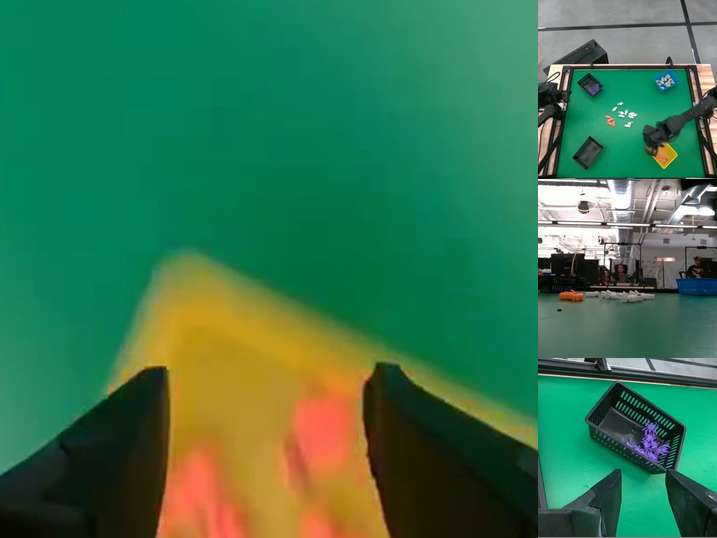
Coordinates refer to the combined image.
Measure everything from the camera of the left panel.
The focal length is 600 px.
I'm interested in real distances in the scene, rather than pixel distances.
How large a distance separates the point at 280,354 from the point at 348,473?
44mm

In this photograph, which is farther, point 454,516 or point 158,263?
point 158,263

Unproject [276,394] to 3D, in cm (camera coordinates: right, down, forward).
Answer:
(0.2, 4.1, 19.5)

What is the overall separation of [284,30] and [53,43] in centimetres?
8.0

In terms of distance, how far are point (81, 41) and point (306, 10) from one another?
0.249 feet

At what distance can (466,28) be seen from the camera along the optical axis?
0.176 meters

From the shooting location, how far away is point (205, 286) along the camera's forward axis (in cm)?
19.7

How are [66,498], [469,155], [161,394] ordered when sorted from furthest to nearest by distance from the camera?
[469,155]
[161,394]
[66,498]

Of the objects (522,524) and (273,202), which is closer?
(522,524)

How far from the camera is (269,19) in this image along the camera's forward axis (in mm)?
185

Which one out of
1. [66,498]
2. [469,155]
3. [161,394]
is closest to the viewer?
[66,498]

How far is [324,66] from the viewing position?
183mm

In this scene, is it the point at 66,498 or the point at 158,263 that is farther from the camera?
the point at 158,263

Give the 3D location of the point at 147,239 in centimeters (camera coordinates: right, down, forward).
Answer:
(-4.2, -1.0, 20.0)

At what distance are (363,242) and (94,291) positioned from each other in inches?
3.70

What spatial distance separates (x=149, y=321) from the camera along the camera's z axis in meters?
0.202

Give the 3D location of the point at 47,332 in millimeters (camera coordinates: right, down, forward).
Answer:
(-82, 23, 212)

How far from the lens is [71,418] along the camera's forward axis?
0.214 m

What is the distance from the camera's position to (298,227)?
0.189 metres

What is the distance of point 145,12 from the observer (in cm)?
19.3

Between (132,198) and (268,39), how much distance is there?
0.219 feet

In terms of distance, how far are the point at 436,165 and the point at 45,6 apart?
140 millimetres

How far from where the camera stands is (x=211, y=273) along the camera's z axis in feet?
0.644
